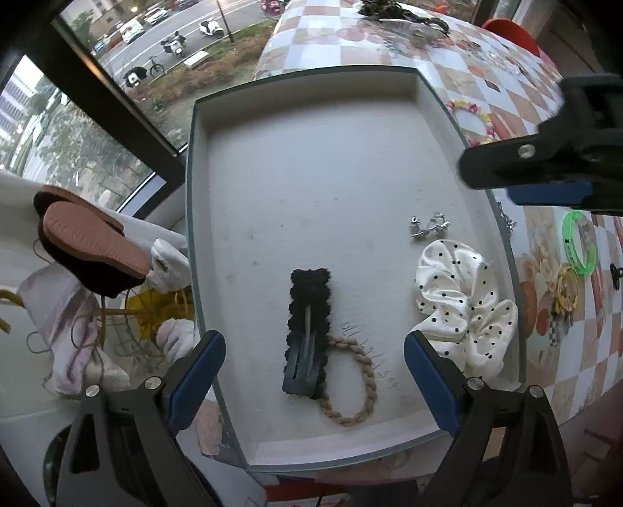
Identify the one closer to the camera: the shallow white tray located at (x=312, y=129) or the black crocheted hair clip located at (x=308, y=324).
=> black crocheted hair clip
What's the depth of the white polka-dot scrunchie located at (x=463, y=304) in this frame? Measure in inches.
=> 4.7
If you stretched a string from the shallow white tray located at (x=312, y=129) straight to the white polka-dot scrunchie located at (x=463, y=304), how long would it be? Measure in inches.
=> 6.9
What's the depth to the spot at (x=151, y=288)? Measure in inches.
=> 24.4
How far away does the spot at (x=485, y=162) sit from the point where this was shot? Measure in inches.
=> 2.9
From where this photo was taken, how far away is the spot at (x=410, y=94)? Measure in inches.
=> 7.1
